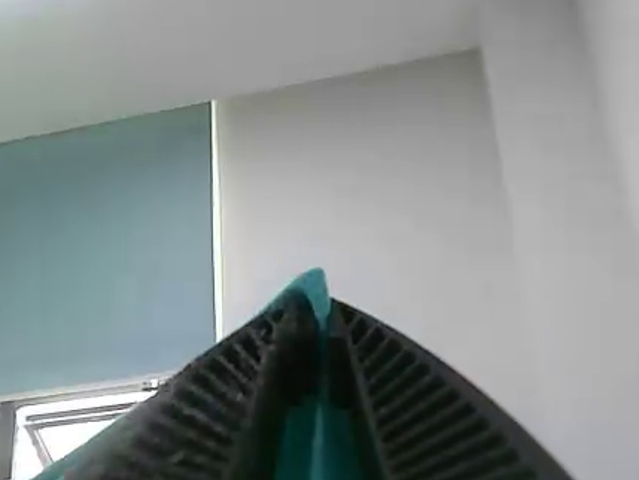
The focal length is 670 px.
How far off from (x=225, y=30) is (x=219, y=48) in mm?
62

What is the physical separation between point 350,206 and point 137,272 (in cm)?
59.9

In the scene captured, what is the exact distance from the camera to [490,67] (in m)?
1.35

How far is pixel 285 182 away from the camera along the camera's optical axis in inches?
62.65

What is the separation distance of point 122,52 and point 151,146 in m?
0.37

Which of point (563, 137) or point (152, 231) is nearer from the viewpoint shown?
point (563, 137)

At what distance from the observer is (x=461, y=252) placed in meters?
1.43

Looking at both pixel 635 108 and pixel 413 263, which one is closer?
pixel 635 108

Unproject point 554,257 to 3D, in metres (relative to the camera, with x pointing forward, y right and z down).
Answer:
(1.250, 0.442, 0.033)

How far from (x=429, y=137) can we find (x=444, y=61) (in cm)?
18.3

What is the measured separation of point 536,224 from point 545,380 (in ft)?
0.95

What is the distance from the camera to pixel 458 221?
4.734 ft

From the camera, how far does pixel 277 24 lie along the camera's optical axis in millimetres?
1380

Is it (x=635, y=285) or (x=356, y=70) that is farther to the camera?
(x=356, y=70)

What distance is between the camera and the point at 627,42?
1095mm

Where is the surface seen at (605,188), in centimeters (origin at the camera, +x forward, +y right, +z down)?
(123.9, 53.8, -9.6)

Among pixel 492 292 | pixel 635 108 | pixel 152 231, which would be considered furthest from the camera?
pixel 152 231

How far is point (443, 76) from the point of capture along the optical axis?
4.930ft

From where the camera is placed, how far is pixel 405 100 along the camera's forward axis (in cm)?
152.4

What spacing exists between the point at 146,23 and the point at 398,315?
0.80 m

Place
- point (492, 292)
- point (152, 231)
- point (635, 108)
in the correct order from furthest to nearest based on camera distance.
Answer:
point (152, 231) → point (492, 292) → point (635, 108)

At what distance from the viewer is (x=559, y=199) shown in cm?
126.4

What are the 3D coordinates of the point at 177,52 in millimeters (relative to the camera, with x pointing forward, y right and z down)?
(1472, -306, -406)
